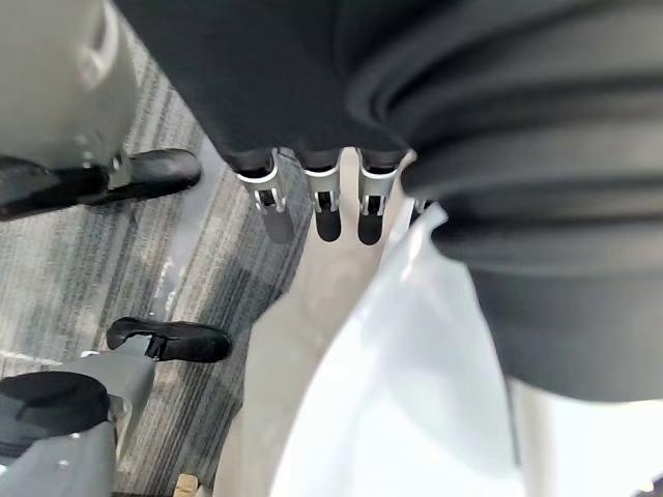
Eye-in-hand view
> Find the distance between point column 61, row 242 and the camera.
about 49.9 centimeters
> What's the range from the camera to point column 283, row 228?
about 16.2 centimeters
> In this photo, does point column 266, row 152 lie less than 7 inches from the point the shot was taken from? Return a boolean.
true
